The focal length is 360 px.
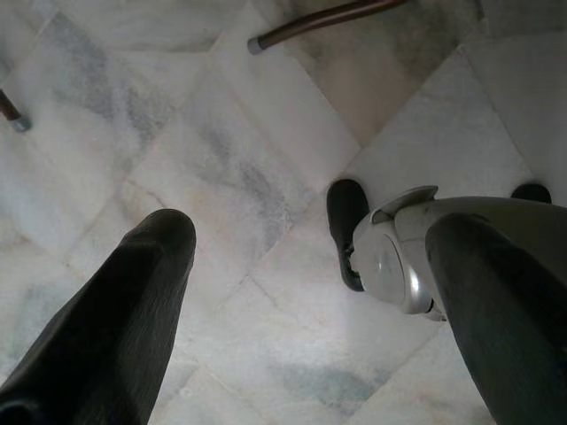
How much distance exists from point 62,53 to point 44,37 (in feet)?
0.132

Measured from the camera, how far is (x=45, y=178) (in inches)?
25.04

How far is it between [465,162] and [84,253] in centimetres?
68.4

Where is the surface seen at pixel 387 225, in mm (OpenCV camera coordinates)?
(81, 11, 289)

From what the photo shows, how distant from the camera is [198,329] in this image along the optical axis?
0.650 meters

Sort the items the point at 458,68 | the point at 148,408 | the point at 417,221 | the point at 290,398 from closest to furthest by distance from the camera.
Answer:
the point at 148,408 → the point at 417,221 → the point at 458,68 → the point at 290,398

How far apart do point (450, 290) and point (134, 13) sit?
27.38 inches

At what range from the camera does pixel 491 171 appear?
601mm

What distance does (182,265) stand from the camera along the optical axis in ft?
0.294

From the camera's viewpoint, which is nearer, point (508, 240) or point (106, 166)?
point (508, 240)

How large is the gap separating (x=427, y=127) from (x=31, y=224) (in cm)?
71.5

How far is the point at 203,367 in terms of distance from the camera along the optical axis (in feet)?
2.151

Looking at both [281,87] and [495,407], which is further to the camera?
[281,87]

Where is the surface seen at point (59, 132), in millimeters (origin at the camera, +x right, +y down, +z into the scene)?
(-396, -138, 627)

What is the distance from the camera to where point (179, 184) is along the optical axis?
0.627 m

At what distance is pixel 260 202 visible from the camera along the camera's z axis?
0.624m

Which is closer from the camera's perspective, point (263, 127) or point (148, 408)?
point (148, 408)

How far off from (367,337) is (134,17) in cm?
68.5

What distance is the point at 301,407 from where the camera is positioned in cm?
65.5

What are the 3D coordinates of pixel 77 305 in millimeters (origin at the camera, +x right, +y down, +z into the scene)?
(-36, 16, 61)

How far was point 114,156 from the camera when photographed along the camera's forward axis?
2.058 ft

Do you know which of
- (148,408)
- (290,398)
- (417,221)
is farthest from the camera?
(290,398)

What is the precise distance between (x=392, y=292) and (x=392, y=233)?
1.78 inches
